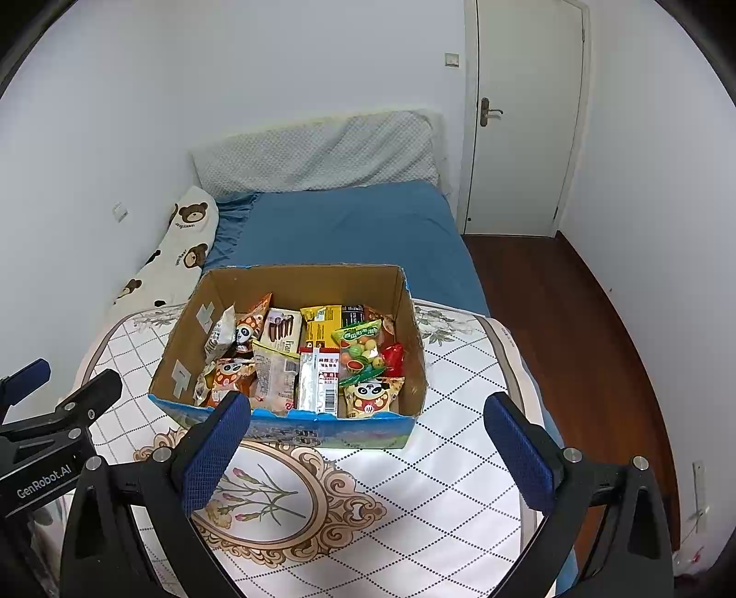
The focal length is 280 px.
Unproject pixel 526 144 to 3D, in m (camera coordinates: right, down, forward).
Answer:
(1.024, -1.078, 1.391)

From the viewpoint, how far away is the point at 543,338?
130.8 centimetres

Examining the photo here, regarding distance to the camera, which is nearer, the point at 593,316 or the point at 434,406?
the point at 434,406

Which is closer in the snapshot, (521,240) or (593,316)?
(593,316)

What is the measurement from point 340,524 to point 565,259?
2221 millimetres

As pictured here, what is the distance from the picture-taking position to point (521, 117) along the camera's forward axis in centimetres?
125.0

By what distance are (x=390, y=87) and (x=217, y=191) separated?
1.217m

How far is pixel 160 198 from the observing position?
114.5cm

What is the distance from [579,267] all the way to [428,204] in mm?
1325

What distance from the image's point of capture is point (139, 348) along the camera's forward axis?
16.47 inches

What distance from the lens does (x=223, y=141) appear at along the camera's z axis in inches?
51.75

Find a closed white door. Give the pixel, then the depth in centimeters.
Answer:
[525, 115], 123.6 centimeters

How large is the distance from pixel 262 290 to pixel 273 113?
139.5 centimetres

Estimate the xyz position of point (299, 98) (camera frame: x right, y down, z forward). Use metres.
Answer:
(-0.377, -1.178, 1.212)

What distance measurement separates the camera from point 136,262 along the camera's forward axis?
3.339ft

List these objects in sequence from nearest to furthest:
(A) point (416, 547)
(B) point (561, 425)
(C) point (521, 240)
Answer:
(A) point (416, 547) → (B) point (561, 425) → (C) point (521, 240)

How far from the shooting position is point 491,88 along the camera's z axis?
1140mm

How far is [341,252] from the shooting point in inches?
45.22
